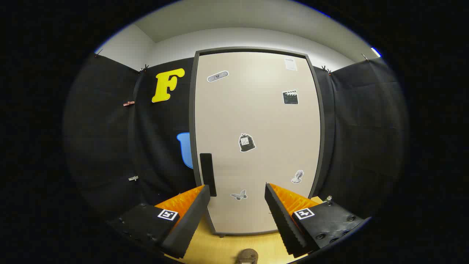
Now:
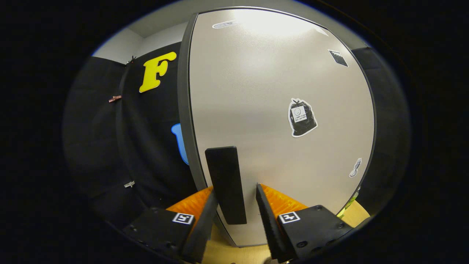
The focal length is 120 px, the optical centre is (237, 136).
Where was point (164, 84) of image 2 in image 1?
[173, 98]
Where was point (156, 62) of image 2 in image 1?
[167, 76]
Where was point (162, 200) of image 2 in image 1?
[160, 194]
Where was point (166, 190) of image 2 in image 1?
[165, 185]
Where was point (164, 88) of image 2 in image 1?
[173, 101]
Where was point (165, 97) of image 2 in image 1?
[173, 108]
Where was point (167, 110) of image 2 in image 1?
[175, 121]
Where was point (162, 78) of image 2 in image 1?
[172, 93]
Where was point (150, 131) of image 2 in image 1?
[158, 136]
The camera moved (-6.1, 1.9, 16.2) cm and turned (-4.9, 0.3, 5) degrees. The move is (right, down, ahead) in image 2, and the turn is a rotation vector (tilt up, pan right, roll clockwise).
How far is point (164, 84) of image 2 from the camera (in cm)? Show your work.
Same point in image 1: (173, 98)
Lens distortion: too large to triangulate
Depth by eye ≈ 57.4 cm
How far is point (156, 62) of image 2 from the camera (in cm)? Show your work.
Same point in image 1: (167, 76)
Lens distortion: too large to triangulate
Depth by eye ≈ 52.3 cm
